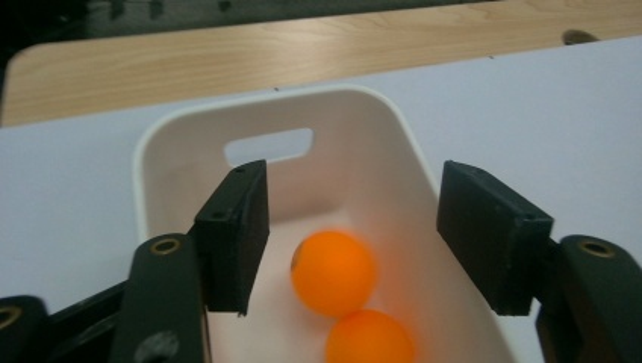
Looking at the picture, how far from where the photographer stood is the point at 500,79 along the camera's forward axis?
0.288 metres

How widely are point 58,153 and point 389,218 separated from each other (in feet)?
0.695

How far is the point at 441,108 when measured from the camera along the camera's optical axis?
0.266m

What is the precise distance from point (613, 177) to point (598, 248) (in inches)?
9.93

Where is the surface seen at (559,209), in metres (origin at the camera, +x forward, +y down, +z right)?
(0.232, 0.020, 0.170)

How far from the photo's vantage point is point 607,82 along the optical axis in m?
0.302

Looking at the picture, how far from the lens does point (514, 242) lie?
2.74 inches

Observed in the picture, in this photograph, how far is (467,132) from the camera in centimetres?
25.7

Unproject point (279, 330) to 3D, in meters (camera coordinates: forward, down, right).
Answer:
(0.175, 0.079, -0.022)

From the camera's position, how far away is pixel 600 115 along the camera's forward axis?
0.281 metres

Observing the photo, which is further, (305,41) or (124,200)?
(305,41)

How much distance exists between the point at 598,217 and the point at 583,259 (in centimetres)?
22.7

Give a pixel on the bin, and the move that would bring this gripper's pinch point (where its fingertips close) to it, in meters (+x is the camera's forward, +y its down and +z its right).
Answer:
(250,106), offset (0.015, -0.031, -0.037)

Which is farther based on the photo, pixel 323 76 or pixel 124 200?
pixel 323 76

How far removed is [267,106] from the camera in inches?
5.09

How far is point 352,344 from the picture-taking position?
0.477ft

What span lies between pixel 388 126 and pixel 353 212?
77 millimetres

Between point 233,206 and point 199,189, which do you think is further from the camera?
point 199,189
